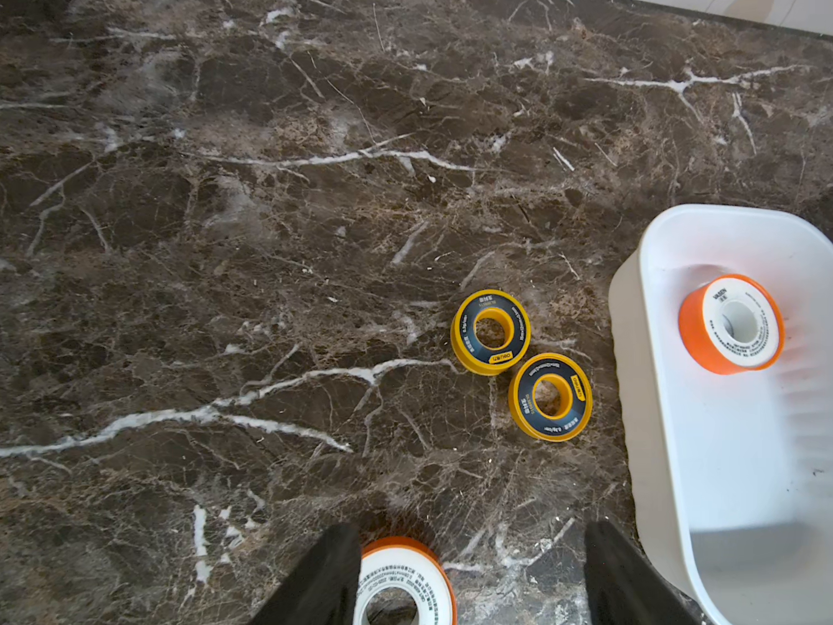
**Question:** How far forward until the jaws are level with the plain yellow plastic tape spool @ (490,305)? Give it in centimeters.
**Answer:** 18.0 cm

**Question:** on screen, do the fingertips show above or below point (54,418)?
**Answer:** below

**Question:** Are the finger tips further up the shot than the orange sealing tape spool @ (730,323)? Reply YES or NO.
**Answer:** NO

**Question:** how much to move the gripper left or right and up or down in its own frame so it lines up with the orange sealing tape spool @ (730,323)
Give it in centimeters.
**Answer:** right 20.2 cm / down 3.9 cm

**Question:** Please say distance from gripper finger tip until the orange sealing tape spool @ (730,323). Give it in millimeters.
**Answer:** 285 mm

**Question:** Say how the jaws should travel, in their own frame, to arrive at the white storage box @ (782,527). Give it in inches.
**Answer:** right 8.9 in / down 6.0 in / forward 4.6 in

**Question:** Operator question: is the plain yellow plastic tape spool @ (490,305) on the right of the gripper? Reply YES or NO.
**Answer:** YES

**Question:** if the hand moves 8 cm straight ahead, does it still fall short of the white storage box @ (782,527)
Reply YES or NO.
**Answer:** YES

